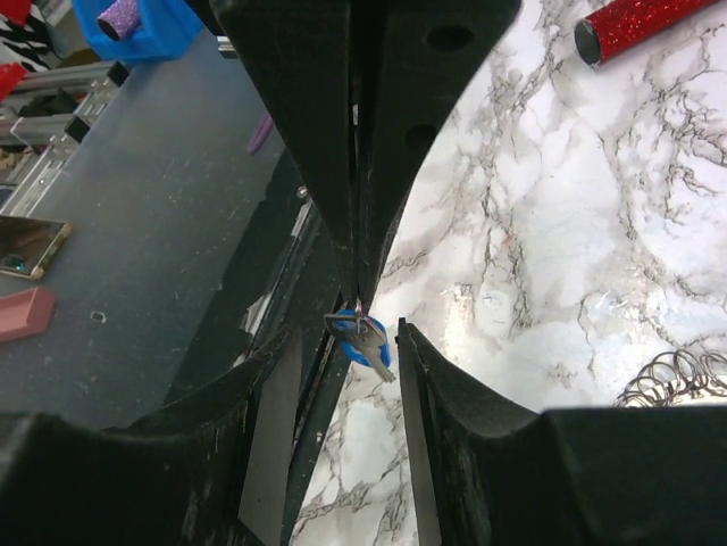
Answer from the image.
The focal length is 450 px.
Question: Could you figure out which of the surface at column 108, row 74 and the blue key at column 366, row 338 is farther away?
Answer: surface at column 108, row 74

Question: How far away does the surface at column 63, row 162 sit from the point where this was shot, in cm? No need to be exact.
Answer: 64

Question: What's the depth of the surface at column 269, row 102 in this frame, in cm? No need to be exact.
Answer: 9

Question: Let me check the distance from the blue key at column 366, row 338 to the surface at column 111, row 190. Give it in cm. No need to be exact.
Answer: 51

